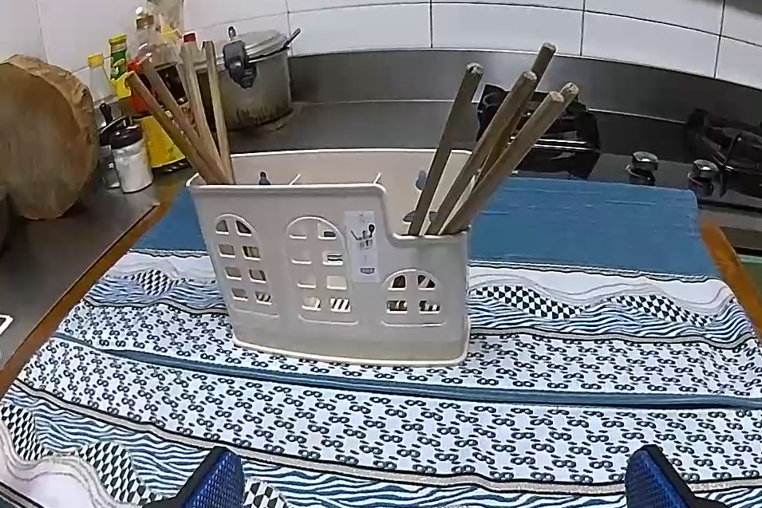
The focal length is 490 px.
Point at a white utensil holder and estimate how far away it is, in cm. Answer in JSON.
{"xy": [319, 274], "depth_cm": 32.0}
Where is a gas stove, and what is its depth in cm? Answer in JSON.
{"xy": [732, 163], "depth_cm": 73.3}
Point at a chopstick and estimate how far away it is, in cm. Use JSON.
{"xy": [554, 102], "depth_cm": 20.0}
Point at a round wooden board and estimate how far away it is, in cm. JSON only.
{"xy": [53, 167], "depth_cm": 59.7}
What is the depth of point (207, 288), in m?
0.450
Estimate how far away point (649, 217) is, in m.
0.508
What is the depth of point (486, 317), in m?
0.403
